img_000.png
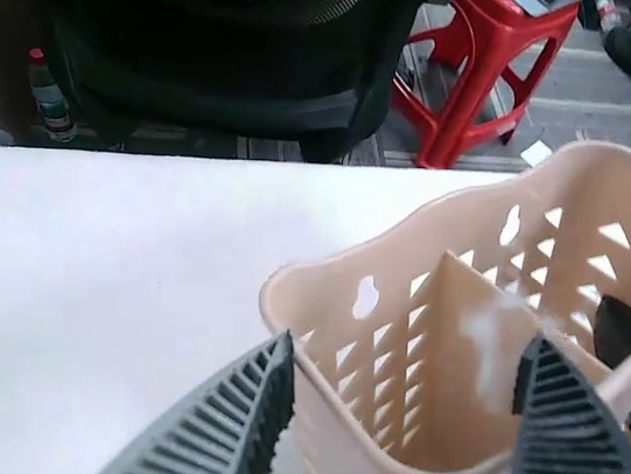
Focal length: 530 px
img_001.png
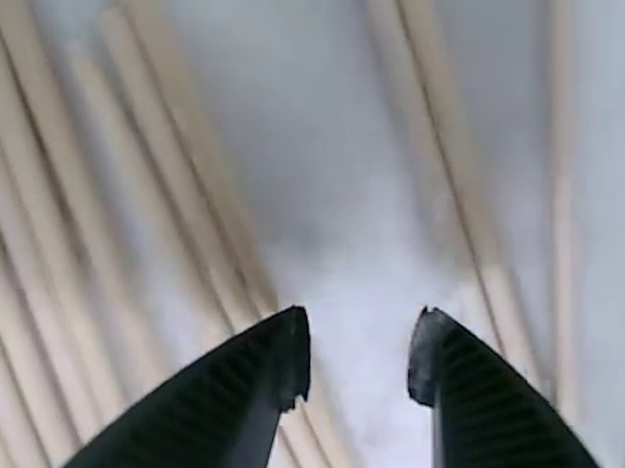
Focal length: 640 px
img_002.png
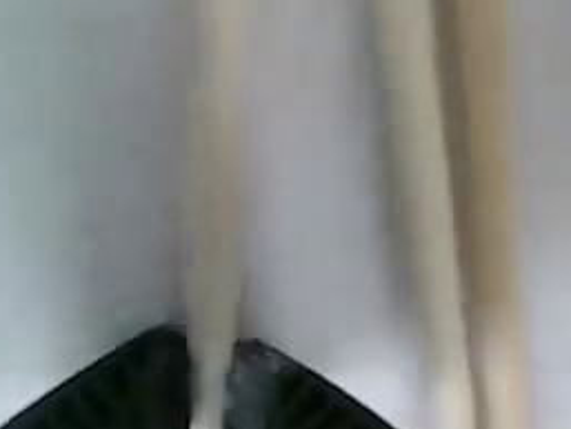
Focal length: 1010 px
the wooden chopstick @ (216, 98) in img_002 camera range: 12.6 cm
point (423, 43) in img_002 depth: 12.5 cm
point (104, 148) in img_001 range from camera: 13.6 cm
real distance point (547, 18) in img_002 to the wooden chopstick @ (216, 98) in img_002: 4.2 cm
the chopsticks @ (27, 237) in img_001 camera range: 13.8 cm
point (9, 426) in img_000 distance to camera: 21.5 cm
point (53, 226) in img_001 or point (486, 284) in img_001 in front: point (53, 226) in img_001
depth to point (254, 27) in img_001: 13.4 cm
